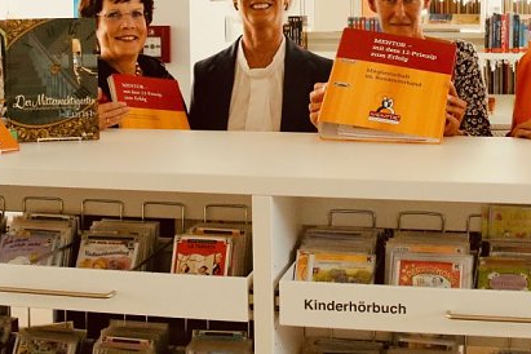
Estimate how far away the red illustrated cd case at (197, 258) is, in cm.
177.2
